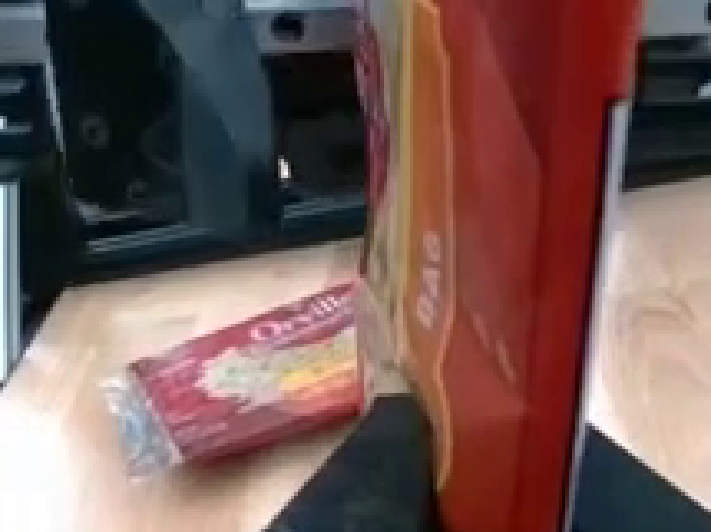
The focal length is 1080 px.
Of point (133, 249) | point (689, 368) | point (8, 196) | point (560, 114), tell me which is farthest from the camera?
point (133, 249)

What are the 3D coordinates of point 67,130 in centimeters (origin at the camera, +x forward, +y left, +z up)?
(17.6, 4.8, 2.3)

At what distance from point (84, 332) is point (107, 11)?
40.8 centimetres

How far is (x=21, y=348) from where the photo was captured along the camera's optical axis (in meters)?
0.544

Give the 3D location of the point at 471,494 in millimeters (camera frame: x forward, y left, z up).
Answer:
(79, -8, -17)

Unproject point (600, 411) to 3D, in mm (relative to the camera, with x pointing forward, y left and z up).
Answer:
(398, -90, -54)

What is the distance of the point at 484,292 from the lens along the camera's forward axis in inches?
2.91

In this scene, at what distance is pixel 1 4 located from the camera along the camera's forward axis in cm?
18.3

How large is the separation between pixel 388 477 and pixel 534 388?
0.020 m

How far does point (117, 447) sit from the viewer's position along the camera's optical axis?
441 millimetres

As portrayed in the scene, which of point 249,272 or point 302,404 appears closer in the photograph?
point 302,404

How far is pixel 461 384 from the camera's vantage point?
0.264ft

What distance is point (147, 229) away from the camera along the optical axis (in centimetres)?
63.7

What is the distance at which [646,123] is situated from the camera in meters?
0.203

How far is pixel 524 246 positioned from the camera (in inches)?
2.58

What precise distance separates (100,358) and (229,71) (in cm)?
38.4

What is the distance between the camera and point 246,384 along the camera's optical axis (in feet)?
1.412

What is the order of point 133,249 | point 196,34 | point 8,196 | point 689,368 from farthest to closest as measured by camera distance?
point 133,249
point 8,196
point 689,368
point 196,34

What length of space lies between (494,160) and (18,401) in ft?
1.525

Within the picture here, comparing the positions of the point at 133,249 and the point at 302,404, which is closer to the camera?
the point at 302,404

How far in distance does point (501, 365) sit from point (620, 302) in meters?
0.414
